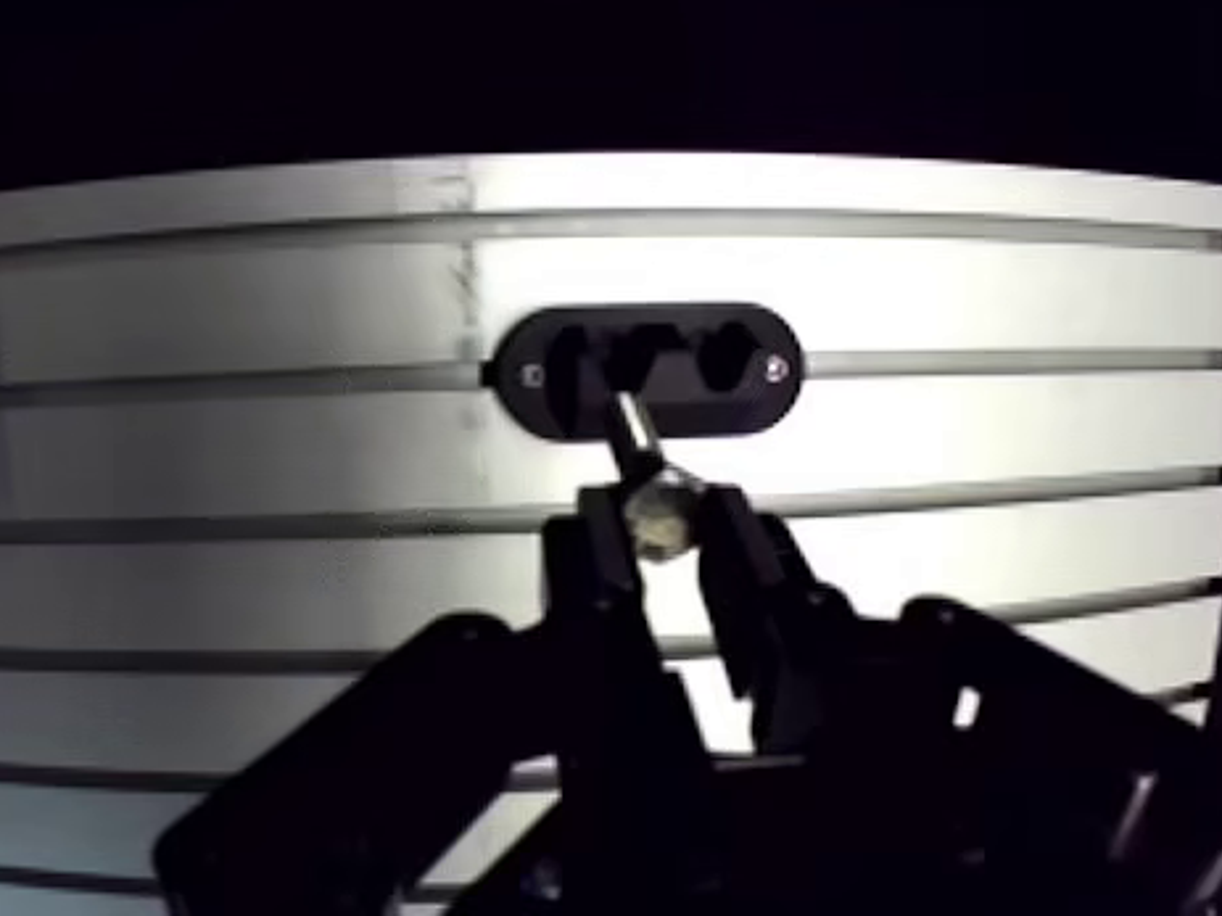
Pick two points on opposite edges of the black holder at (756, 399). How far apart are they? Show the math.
Real span ≈ 10.8 cm
Edges: (481, 373), (803, 373)
Apparent span = 803 - 481 = 322 px
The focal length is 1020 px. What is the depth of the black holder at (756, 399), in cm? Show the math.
Depth = focal length * real span / apparent span = 1020 * 10.8 / 322 = 34.2 cm
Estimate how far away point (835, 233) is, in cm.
33.8
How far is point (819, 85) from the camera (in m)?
0.330
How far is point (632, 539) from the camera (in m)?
0.157
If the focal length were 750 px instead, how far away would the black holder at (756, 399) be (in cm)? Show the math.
Depth = focal length * real span / apparent span = 750 * 10.8 / 322 = 25.2 cm
